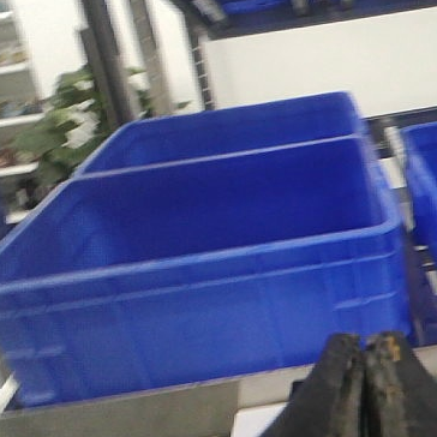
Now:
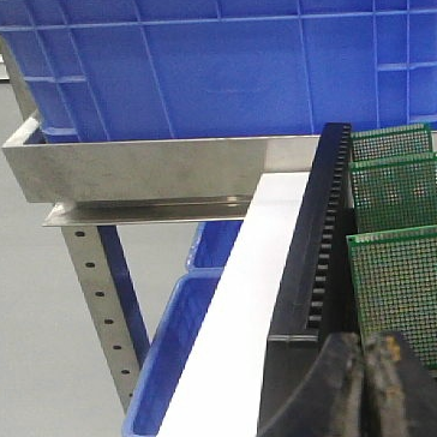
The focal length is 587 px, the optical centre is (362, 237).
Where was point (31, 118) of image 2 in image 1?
[7, 383]
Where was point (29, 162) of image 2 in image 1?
[7, 428]
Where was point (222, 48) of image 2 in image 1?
[191, 308]
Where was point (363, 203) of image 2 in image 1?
out of view
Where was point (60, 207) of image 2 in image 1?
out of view
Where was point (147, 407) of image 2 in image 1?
out of view
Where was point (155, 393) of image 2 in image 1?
out of view
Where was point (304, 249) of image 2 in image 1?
out of view
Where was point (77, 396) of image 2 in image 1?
out of view
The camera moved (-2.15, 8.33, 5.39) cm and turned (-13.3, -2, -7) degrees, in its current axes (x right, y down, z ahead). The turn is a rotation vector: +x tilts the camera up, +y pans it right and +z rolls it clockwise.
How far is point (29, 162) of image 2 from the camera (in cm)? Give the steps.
In image 1: (7, 428)
Lens distortion: small
With the camera's turn undone = (7, 428) rotated by (13.3, 2, 7) degrees = (36, 243)
Parallax in y = 243 - 162 = 81 px
Pixels from centre = 243 - 237 = 6 px
Depth = (focal length * move down - pixels from centre * move ahead) / parallax = (587 * 8.33 - 6 * 5.39) / 81 = (4889.71 - 32.34) / 81 = 4857.37 / 81 = 60.0 cm
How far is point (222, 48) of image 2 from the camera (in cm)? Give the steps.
In image 1: (191, 308)
Lens distortion: small
With the camera's turn undone = (191, 308) rotated by (13.3, 2, 7) degrees = (214, 151)
Parallax in y = 151 - 48 = 103 px
Pixels from centre = 151 - 237 = -86 px
Depth = (focal length * move down - pixels from centre * move ahead) / parallax = (587 * 8.33 - (-86) * 5.39) / 103 = (4889.71 - (-463.54)) / 103 = 5353.25 / 103 = 52.0 cm
